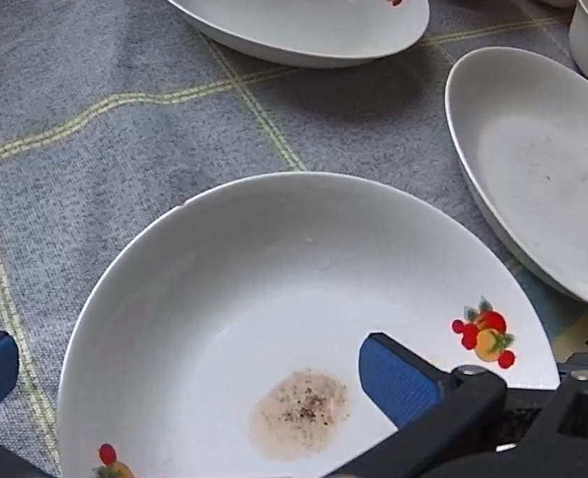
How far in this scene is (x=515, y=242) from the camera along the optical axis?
0.220 meters

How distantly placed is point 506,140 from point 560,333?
0.385 feet

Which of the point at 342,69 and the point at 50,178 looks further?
the point at 342,69

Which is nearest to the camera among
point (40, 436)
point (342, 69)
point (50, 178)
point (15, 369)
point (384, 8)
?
point (15, 369)

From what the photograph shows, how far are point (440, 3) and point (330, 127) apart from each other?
0.188m

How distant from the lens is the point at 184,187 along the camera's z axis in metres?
0.220

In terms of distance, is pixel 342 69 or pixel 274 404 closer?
pixel 274 404

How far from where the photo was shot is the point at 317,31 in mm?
306

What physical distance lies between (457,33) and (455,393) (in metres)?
0.327

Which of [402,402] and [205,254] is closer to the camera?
[402,402]

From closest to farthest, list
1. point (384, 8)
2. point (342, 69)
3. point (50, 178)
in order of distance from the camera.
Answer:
point (50, 178)
point (342, 69)
point (384, 8)

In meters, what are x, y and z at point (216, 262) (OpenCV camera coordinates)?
(-0.028, 0.009, 0.191)

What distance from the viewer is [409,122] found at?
28.6 centimetres

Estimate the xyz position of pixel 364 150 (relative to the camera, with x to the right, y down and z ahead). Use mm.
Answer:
(37, -45, 266)

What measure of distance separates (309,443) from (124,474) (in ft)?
0.215

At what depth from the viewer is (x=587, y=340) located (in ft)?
0.784

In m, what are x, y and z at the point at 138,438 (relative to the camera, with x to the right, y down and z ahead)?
(-0.049, 0.066, 0.158)

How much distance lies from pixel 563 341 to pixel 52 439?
232mm

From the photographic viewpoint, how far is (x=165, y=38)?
0.279m

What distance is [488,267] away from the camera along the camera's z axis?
20.6 cm

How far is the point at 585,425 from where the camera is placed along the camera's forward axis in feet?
0.283

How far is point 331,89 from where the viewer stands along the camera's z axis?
28.5 cm

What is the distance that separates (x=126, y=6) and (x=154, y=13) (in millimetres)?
19
